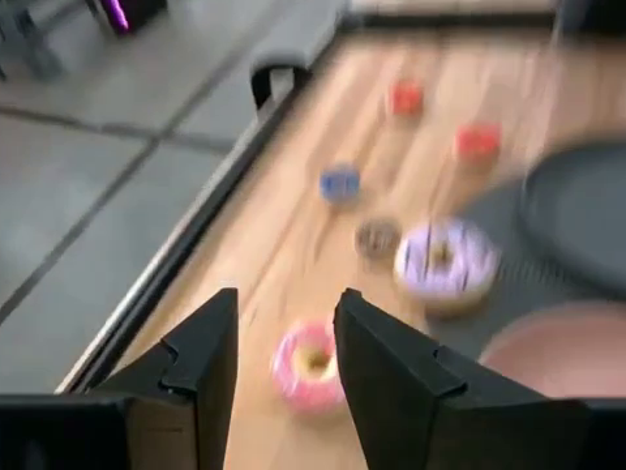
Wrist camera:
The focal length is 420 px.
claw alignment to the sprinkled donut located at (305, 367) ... 31 mm right; 164 mm down.
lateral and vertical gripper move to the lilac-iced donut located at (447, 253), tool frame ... 163 mm right; 87 mm down.
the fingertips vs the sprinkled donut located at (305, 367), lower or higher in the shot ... Higher.
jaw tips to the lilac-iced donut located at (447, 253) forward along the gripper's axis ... 257 mm.
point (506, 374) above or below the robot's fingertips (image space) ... Below.
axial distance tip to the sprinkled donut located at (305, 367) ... 196 mm.
